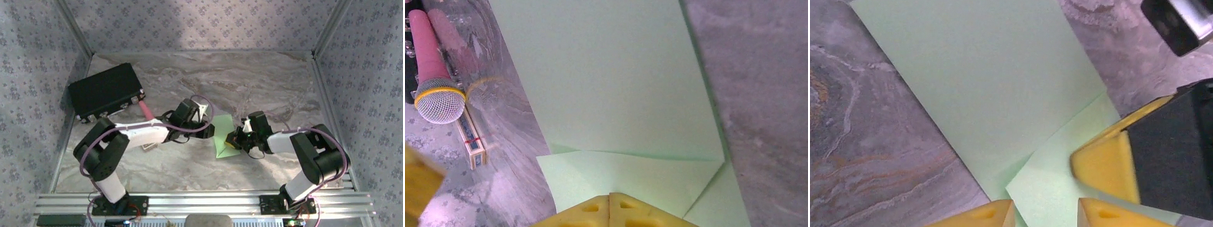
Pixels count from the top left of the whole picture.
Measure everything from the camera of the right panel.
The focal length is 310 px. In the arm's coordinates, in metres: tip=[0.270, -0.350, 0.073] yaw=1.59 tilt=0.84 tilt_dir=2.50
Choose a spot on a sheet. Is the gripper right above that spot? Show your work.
Sheet: pixel (974, 54)
Going straight down, the gripper lands at: (975, 195)
Error right in the image ≈ -0.004 m
Error up in the image ≈ 0.067 m
Image right, in the arm's axes = (cos(yaw), sin(yaw)) = (cos(1.59), sin(1.59)) = (-0.019, 1.000)
Image up, in the arm's axes = (-sin(yaw), cos(yaw)) = (-1.000, -0.019)
Move = error right × image right + error up × image up = -0.004 × (-0.019, 1.000) + 0.067 × (-1.000, -0.019) = (-0.067, -0.005) m
Goal = tip + move = (0.270, -0.350) + (-0.067, -0.005) = (0.203, -0.355) m
Distance to move = √((-0.067)² + (-0.005)²) = 0.067 m
Lined up (within 0.02 m)? 0.067 ≥ 0.02, so no
